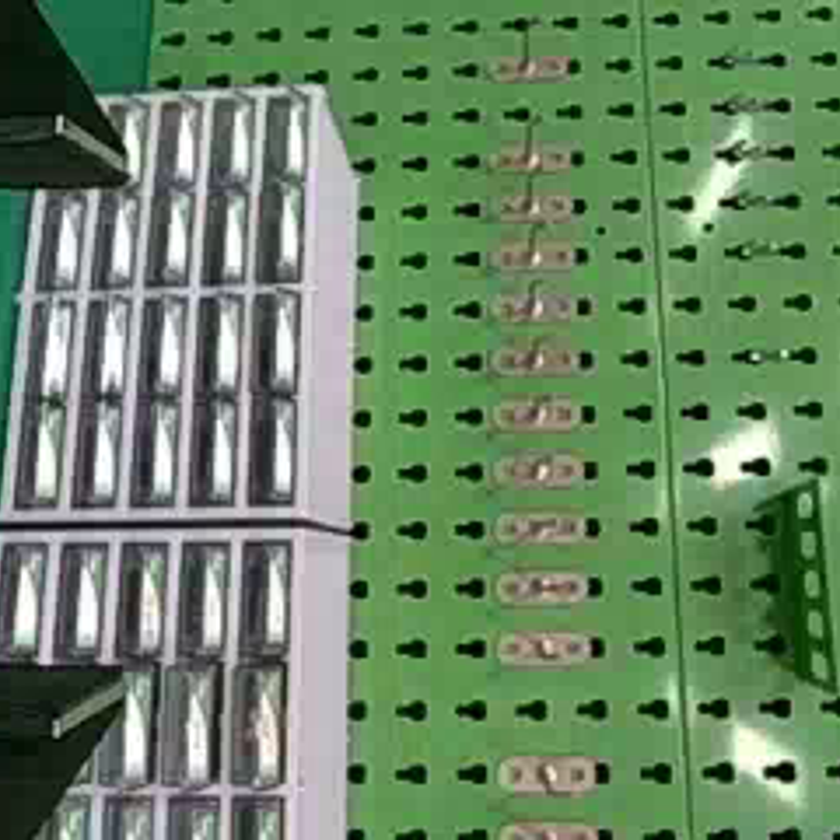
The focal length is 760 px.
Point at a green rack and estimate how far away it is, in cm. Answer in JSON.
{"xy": [806, 586], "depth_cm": 59.6}
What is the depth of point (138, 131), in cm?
57.4
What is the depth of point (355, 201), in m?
0.70
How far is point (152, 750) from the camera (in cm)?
47.6
